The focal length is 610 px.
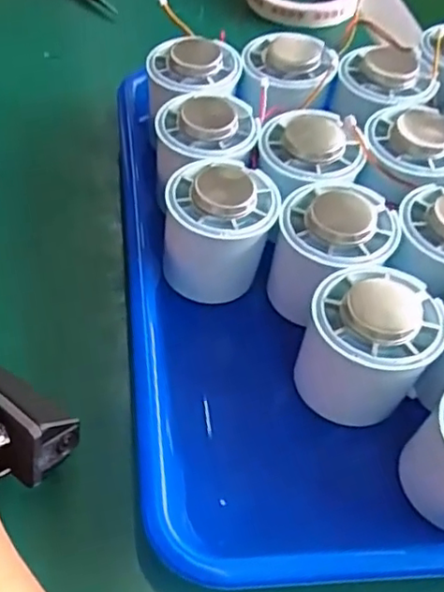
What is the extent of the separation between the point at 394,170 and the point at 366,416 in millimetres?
129

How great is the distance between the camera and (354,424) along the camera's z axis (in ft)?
0.960

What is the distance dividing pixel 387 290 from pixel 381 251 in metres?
0.029

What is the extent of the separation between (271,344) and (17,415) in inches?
5.71

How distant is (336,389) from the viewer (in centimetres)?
28.7

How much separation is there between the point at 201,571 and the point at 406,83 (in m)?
0.286

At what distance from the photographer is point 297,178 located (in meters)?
0.322

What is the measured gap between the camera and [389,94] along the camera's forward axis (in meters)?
0.370

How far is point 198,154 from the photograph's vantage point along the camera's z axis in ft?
1.064

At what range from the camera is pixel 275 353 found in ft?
1.044

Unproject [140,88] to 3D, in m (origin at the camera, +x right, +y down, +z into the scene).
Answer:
(-0.054, -0.129, 0.400)

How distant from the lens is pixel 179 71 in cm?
36.7

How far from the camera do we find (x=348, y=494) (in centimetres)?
27.6

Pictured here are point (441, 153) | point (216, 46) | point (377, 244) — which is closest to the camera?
point (377, 244)

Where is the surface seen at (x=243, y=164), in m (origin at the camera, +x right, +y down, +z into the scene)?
(0.009, -0.065, 0.325)

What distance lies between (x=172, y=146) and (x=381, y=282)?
129 millimetres

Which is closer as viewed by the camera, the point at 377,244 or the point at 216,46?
the point at 377,244

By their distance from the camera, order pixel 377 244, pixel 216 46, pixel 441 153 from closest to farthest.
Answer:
pixel 377 244, pixel 441 153, pixel 216 46

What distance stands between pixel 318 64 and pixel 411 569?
275 mm

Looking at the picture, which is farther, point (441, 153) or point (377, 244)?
point (441, 153)

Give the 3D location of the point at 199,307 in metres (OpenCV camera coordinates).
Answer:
(-0.014, 0.007, 0.329)

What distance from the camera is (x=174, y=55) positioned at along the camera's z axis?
369 mm
